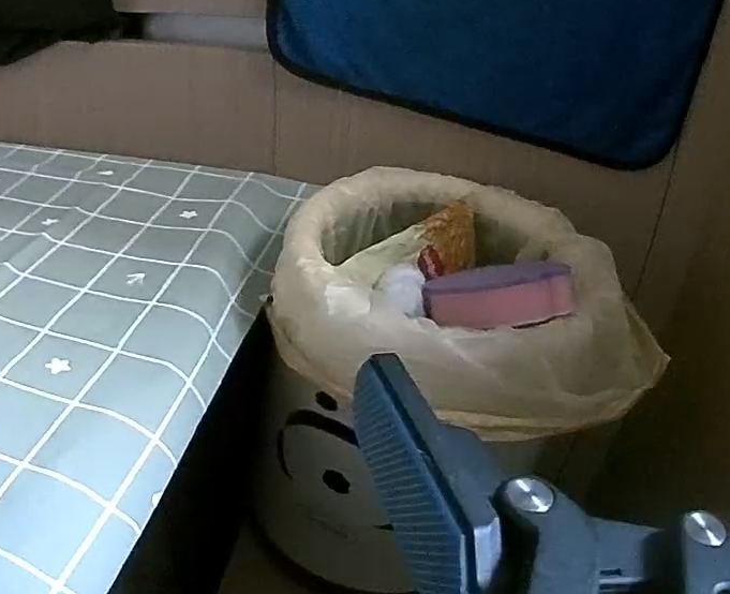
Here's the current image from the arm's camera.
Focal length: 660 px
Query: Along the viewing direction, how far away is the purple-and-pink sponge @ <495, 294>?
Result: The depth is 401 mm.
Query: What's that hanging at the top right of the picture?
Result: A blue cloth with dark edging
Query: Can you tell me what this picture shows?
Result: A gripper is in front of a lined trash bin holding some rubbish, beside a checked, grey-green covered surface and below a hanging blue cloth.
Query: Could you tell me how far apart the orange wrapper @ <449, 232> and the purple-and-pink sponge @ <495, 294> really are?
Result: Best guess: 124 mm.
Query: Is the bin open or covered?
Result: Open
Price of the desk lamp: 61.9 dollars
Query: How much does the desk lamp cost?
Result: The desk lamp costs 61.9 dollars.
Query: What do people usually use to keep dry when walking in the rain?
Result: An umbrella or raincoat
